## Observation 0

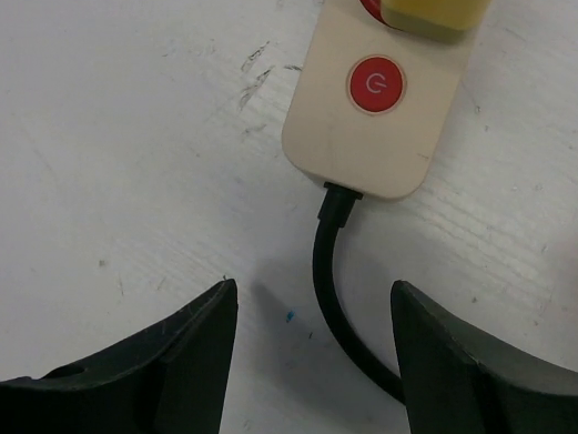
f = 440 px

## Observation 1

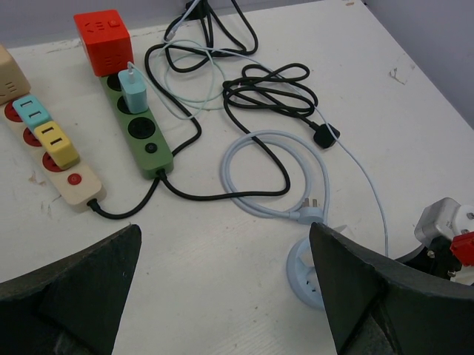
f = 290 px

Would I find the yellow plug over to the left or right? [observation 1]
left
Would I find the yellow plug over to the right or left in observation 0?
right
